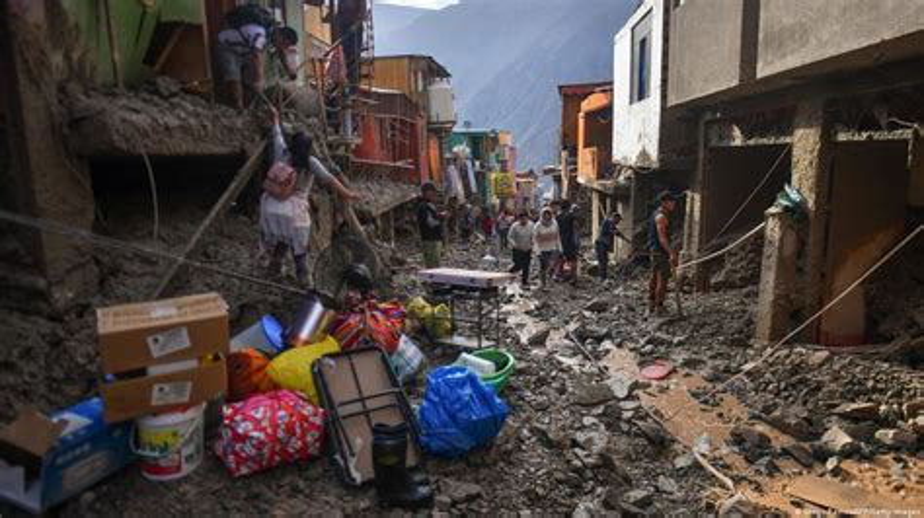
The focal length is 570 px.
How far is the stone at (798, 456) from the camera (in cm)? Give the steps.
Edges: (782, 446), (812, 466)
True size ~ 35.6 cm
Apparent size = sqrt((812 - 782)**2 + (466 - 446)**2) = 36 px
Depth = focal length * true size / apparent size = 570 * 35.6 / 36 = 563.7 cm
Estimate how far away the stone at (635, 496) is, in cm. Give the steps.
Edges: (621, 498), (652, 498)
True size ~ 25.4 cm
Apparent size = 652 - 621 = 31 px
Depth = focal length * true size / apparent size = 570 * 25.4 / 31 = 467.0 cm
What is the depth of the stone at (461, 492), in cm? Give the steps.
Edges: (440, 488), (481, 495)
True size ~ 29.8 cm
Apparent size = sqrt((481 - 440)**2 + (495 - 488)**2) = 42 px
Depth = focal length * true size / apparent size = 570 * 29.8 / 42 = 404.4 cm
